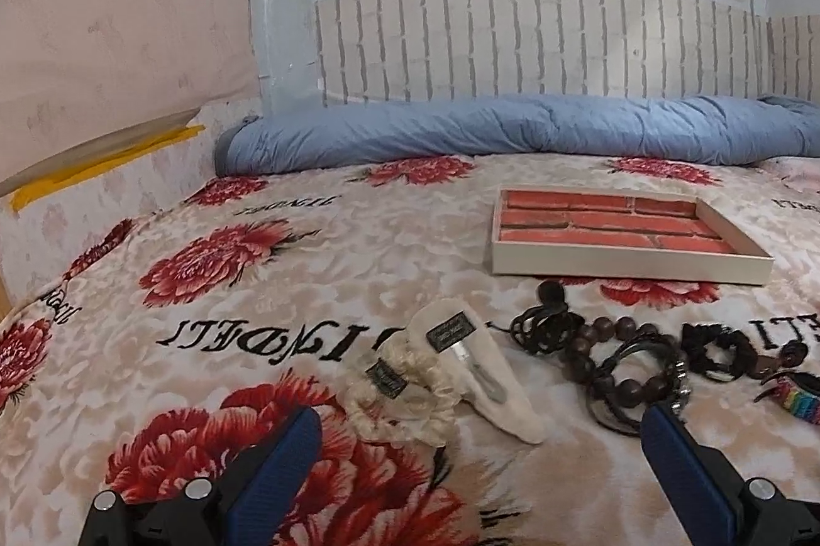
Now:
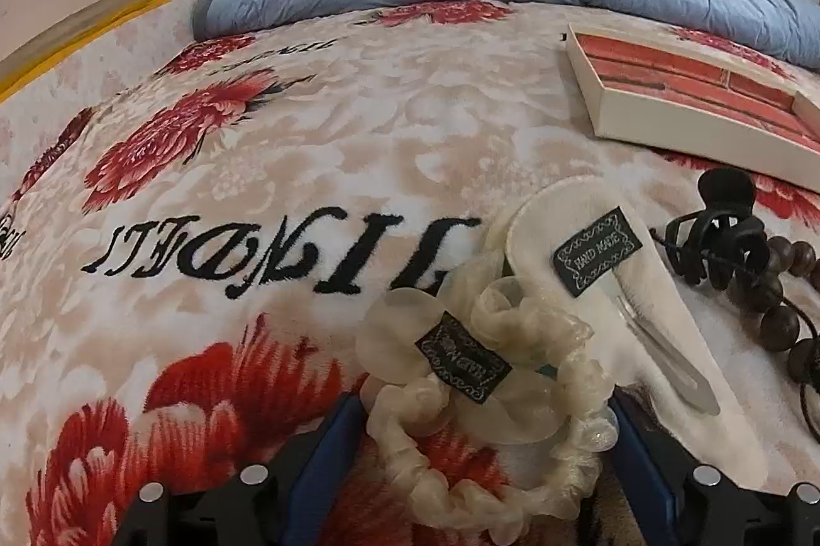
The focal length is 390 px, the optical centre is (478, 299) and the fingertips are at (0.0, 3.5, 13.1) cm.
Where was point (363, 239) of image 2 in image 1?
[347, 337]
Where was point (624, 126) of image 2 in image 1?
[511, 266]
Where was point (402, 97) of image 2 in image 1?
[376, 254]
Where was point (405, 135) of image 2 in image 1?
[375, 280]
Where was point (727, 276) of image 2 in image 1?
[546, 344]
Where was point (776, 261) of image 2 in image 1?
[593, 333]
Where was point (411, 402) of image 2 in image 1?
[361, 393]
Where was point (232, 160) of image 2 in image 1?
[266, 289]
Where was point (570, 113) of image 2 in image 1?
[483, 258]
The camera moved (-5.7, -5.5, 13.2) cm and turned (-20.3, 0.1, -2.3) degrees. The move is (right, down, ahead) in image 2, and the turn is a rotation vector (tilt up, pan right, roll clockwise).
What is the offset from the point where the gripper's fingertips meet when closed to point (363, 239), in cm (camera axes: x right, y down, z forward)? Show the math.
Match in image 1: (347, 337)
Lens distortion: too large to triangulate
Depth by eye ≈ 16.8 cm
Right of the camera ≈ -5.2 cm
Down from the camera ≈ -2.7 cm
Offset = (right, down, depth) - fingertips = (-5.2, -2.7, 16.8) - (0.0, 3.5, 13.1) = (-5.2, -6.2, 3.7) cm
Between the fingers? no
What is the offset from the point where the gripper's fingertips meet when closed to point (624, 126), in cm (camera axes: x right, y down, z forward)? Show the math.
Match in image 1: (511, 266)
Lens distortion: too large to triangulate
Depth by eye ≈ 21.7 cm
Right of the camera ≈ 9.2 cm
Down from the camera ≈ -10.9 cm
Offset = (right, down, depth) - fingertips = (9.2, -10.9, 21.7) - (0.0, 3.5, 13.1) = (9.2, -14.4, 8.6) cm
Between the fingers? no
